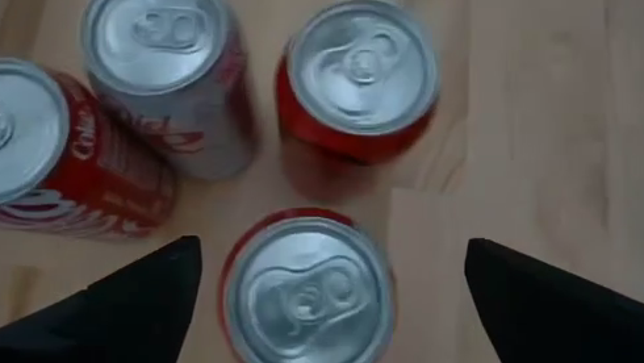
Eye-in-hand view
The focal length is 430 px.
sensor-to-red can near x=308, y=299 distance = 5.8 inches
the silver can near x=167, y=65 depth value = 6.2 inches
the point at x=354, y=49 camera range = 6.4 inches
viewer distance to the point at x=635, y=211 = 11.1 inches
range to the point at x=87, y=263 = 9.9 inches
